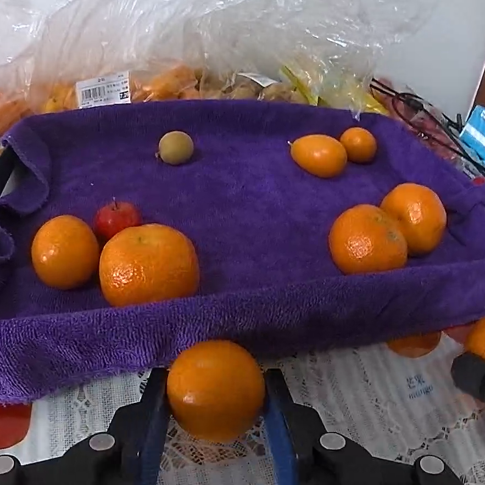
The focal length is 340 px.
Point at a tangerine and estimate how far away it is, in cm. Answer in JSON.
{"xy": [366, 241], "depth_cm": 14.7}
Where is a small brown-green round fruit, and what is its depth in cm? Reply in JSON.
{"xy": [177, 147], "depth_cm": 21.7}
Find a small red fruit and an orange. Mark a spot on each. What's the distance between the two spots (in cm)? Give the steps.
Small red fruit: pixel (116, 216), depth ≈ 15.7 cm
Orange: pixel (213, 382), depth ≈ 9.4 cm
Difference in the image plane ≈ 7.9 cm
Depth difference = 15.7 - 9.4 = 6.3 cm
Distance = √(difference in the image plane² + depth difference²) = √(7.9² + 6.3²) = 10.1 cm
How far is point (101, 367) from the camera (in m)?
0.111
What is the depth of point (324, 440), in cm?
7.5
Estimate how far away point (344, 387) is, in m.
0.133
